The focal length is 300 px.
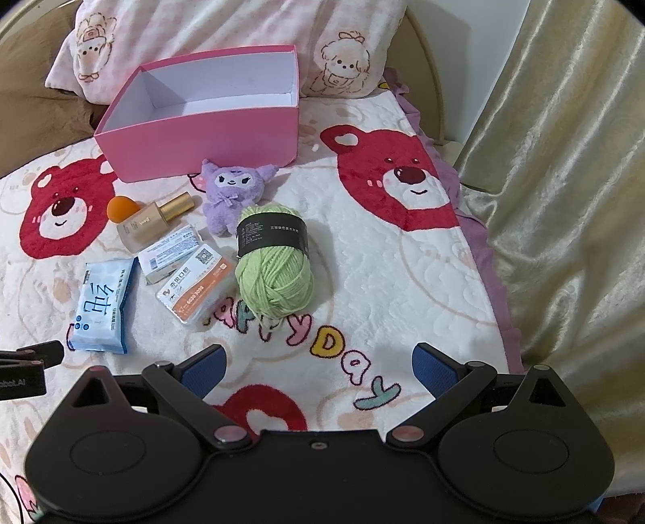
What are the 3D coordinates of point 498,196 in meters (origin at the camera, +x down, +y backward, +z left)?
(-0.214, -0.659, -0.473)

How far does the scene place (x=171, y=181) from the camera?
1.266ft

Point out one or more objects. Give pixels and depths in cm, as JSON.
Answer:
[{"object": "blue wipes pack", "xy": [102, 306], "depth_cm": 26.0}, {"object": "shiny curtain", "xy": [564, 181], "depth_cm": 43.2}]

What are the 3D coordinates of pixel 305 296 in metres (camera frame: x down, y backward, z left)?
(0.018, -0.290, 0.012)

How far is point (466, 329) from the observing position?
1.030 feet

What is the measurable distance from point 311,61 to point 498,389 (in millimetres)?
563

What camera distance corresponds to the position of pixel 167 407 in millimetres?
65

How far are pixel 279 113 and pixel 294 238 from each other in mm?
174

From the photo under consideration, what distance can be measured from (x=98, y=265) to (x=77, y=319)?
77 mm

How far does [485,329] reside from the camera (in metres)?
0.315

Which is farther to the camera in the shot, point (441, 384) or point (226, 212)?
point (226, 212)

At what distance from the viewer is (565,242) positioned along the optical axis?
1.557 ft

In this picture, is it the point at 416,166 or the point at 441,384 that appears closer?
the point at 441,384

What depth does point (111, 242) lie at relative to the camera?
332 mm

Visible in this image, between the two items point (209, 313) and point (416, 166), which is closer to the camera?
point (209, 313)

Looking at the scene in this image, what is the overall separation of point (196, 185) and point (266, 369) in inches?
10.82

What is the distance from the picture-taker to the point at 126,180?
37.3 centimetres

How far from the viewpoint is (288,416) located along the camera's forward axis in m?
0.257
